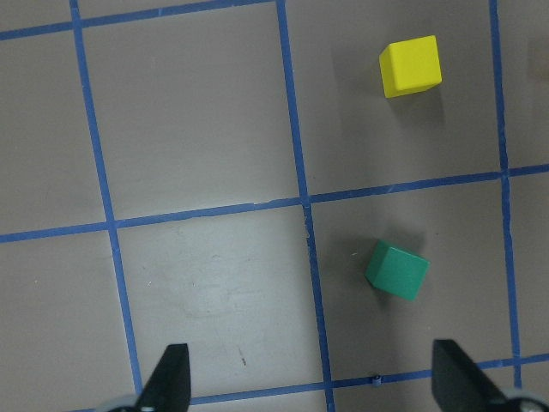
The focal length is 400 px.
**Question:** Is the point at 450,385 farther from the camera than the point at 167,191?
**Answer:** No.

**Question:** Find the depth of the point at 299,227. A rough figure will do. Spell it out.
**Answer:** Nineteen inches.

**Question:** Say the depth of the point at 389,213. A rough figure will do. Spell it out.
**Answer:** Nineteen inches.

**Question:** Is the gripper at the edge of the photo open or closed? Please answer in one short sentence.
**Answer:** The gripper is open.

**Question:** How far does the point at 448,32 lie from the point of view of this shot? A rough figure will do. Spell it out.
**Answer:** Eighteen inches.

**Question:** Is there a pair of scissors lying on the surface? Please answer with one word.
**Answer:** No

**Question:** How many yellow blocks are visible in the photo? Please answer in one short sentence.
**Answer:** There is one yellow block.

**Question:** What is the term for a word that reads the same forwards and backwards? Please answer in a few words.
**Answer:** A palindrome

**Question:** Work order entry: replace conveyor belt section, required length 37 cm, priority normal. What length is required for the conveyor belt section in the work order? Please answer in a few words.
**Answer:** 37 cm

